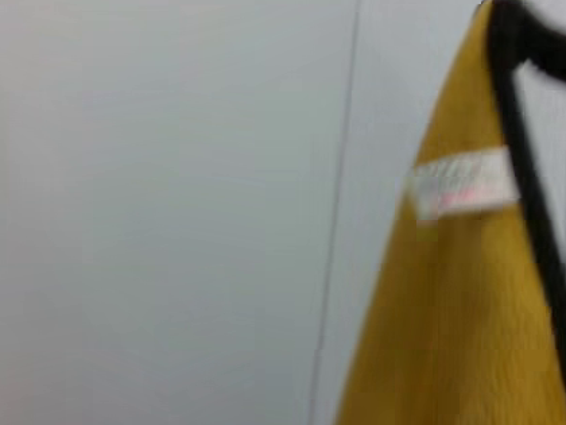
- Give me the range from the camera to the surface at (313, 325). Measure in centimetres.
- around 65.2 centimetres
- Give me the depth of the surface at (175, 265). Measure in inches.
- around 22.2 inches
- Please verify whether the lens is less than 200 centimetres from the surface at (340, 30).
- yep
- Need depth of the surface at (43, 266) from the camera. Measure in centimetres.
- around 49.3 centimetres
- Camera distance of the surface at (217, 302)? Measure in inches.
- around 23.0 inches
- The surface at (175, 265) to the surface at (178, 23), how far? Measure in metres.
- around 0.176 metres
